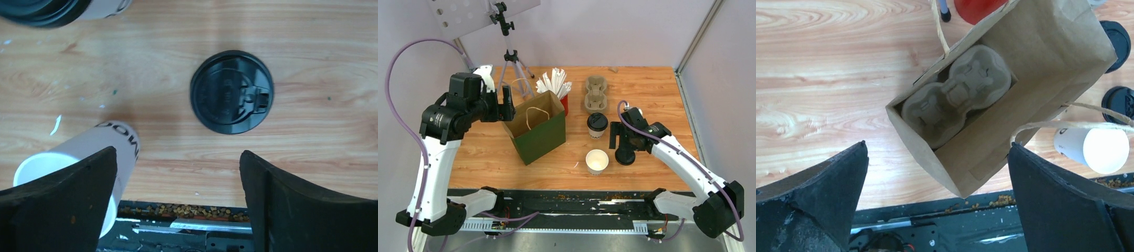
### With respect to the gripper, is the pulp tray located at (956,94) located on the left or on the right?
Right.

### What is the remaining forward travel for the fingers to reach the pulp tray located at (956,94)?
Approx. 243 mm.

